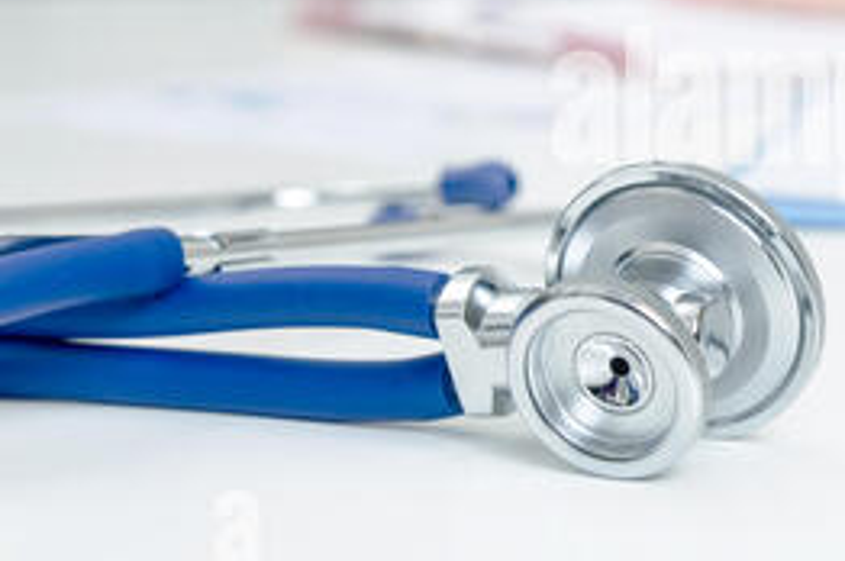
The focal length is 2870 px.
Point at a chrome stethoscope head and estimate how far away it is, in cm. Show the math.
Position in the image: (646, 324)
Opposite edges: (456, 382), (811, 269)
Span in the image = sqrt((811 - 456)**2 + (382 - 269)**2) = 373 px
True span ~ 6.3 cm
Depth = focal length * true span / span in the image = 2870 * 6.3 / 373 = 48.5 cm
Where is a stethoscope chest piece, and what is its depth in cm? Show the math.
Position in the image: (704, 278)
Opposite edges: (601, 182), (807, 378)
Span in the image = sqrt((807 - 601)**2 + (378 - 182)**2) = 284 px
True span ~ 4.9 cm
Depth = focal length * true span / span in the image = 2870 * 4.9 / 284 = 49.5 cm
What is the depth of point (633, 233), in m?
0.49
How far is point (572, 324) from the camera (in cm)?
47.3
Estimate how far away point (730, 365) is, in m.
0.49
